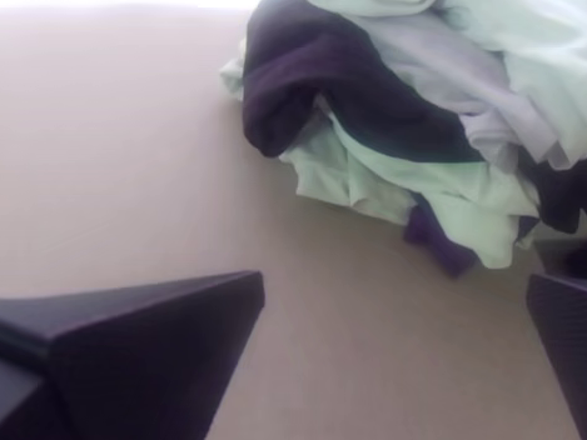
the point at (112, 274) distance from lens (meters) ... 0.269
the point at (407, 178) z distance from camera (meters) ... 0.286
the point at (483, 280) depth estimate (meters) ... 0.305
